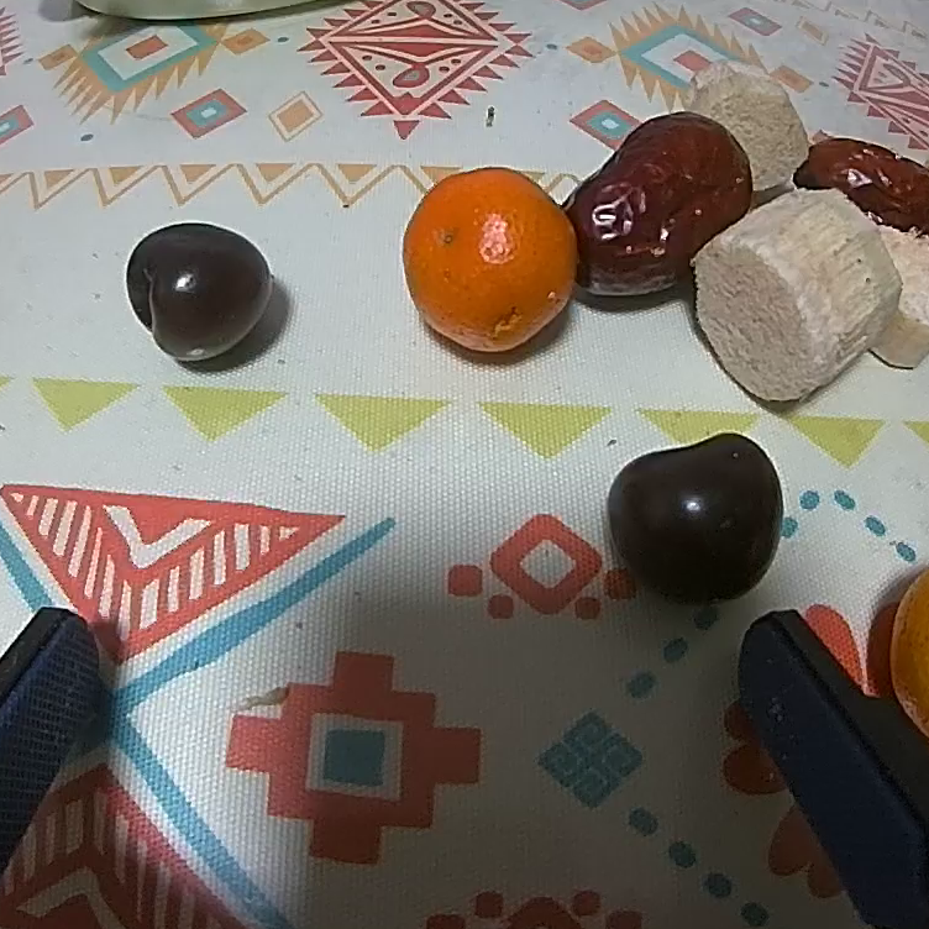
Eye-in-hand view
If paper is unrolled rightward across the image from beyond both, which of the orange fruit at pixel [488, 250] or the dark brown date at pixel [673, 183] vanishes under it first?
Answer: the orange fruit
Slicing the image top to bottom at a point between the orange fruit at pixel [488, 250] and the dark brown date, would the orange fruit at pixel [488, 250] be in the right or left half?
Answer: left
